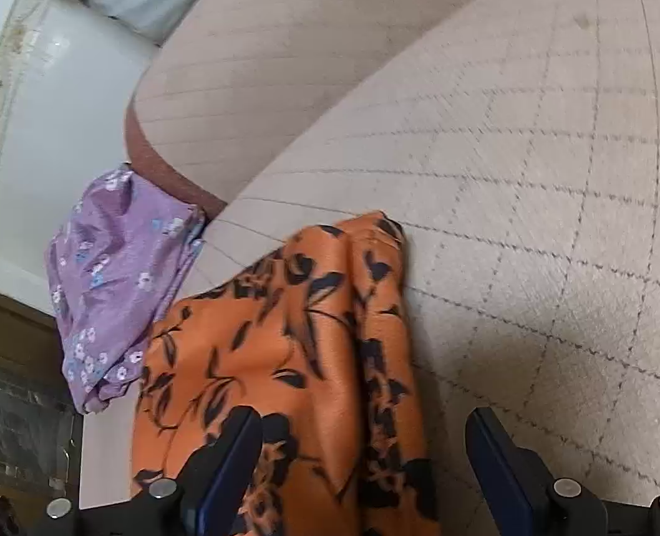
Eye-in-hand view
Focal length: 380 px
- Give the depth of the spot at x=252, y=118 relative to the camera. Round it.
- It's about 0.42m away.
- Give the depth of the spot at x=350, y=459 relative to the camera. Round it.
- It's about 0.12m away.
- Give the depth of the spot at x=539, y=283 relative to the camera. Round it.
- It's about 0.14m away.
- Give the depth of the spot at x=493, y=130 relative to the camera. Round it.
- It's about 0.19m away.
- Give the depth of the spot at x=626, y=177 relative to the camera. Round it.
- It's about 0.12m away.
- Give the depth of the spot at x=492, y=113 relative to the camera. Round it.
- It's about 0.20m away.
